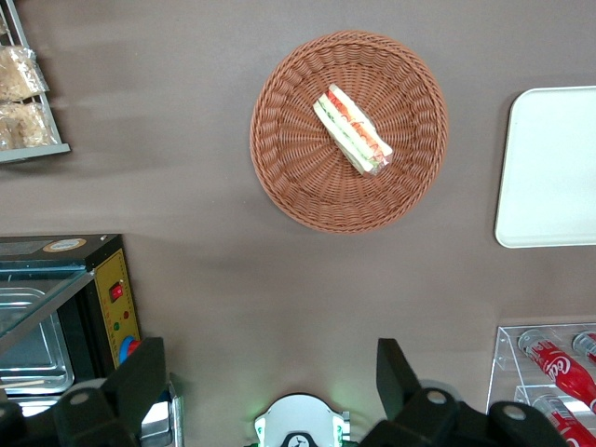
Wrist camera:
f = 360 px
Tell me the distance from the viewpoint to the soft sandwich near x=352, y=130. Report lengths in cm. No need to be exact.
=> Approximately 49cm.
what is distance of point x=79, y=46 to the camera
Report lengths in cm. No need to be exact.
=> Approximately 54cm.
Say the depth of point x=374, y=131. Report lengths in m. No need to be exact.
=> Approximately 0.49m.
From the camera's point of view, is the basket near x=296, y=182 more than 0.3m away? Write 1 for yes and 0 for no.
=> 1
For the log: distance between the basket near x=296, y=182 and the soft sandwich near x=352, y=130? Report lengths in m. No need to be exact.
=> Approximately 0.14m.
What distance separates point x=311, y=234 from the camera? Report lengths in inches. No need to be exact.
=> Approximately 25in.
